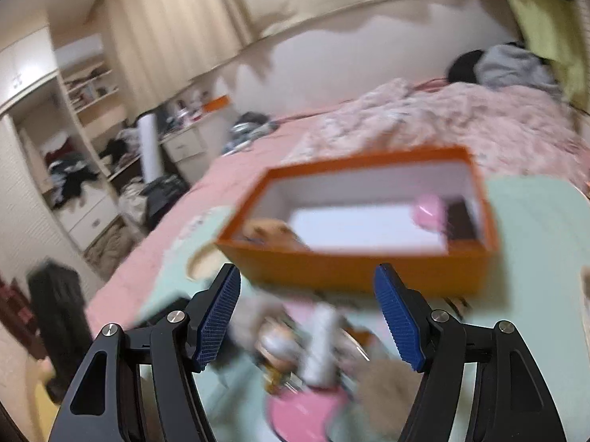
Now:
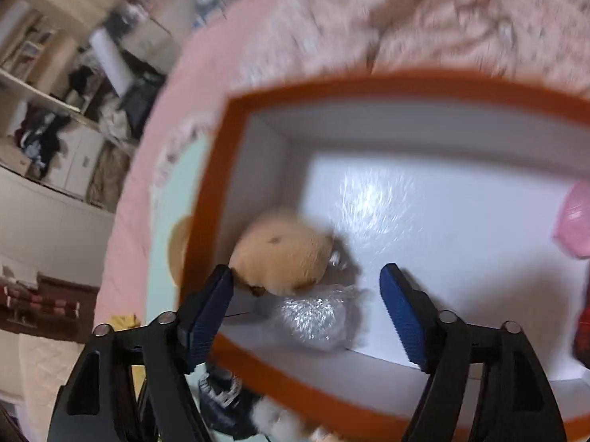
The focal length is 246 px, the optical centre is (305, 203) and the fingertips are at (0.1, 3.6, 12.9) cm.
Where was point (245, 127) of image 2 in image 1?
[267, 189]
